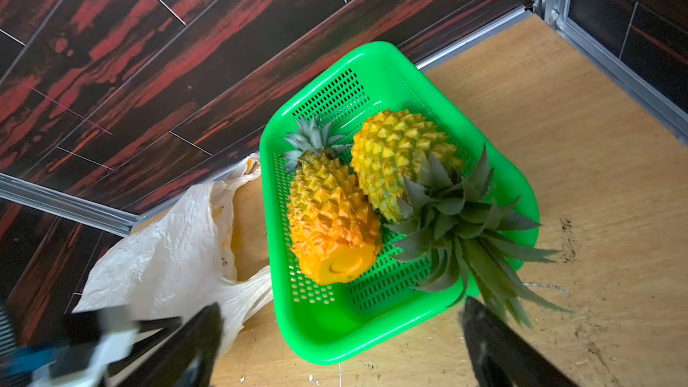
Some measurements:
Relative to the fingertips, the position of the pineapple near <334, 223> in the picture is higher.
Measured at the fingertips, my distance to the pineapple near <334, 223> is 0.172 m.
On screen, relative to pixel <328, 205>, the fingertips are lower.
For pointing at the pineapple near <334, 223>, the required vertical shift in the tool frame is down.
